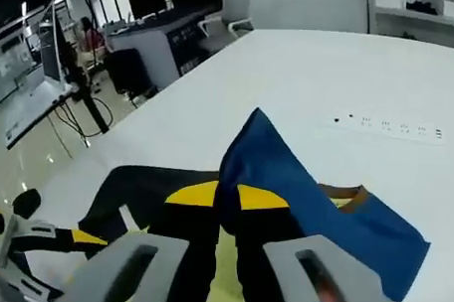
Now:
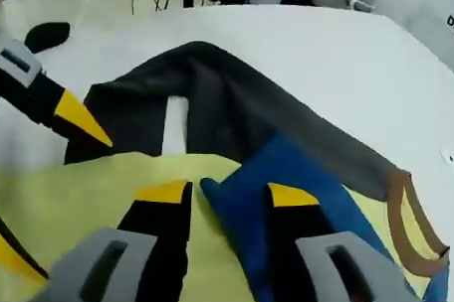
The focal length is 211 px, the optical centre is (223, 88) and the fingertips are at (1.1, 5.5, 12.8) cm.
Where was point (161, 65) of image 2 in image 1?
[105, 192]
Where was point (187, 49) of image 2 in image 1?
[113, 176]
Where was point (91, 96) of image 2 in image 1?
[81, 228]
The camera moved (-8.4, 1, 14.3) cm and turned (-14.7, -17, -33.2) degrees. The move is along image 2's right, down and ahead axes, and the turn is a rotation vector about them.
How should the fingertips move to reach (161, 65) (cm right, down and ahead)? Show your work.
Same point in image 1: (105, 192)
Lens distortion: too large to triangulate
Estimated depth ≈ 21.7 cm
Right of the camera ≈ -6.6 cm
Down from the camera ≈ -2.5 cm
Offset = (right, down, depth) - fingertips = (-6.6, -2.5, 21.7) - (1.1, 5.5, 12.8) = (-7.7, -8.0, 8.9) cm
Between the fingers? no
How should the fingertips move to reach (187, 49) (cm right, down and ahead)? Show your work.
Same point in image 1: (113, 176)
Lens distortion: too large to triangulate
Estimated depth ≈ 22.5 cm
Right of the camera ≈ -3.9 cm
Down from the camera ≈ -4.3 cm
Offset = (right, down, depth) - fingertips = (-3.9, -4.3, 22.5) - (1.1, 5.5, 12.8) = (-5.0, -9.8, 9.7) cm
Between the fingers? no
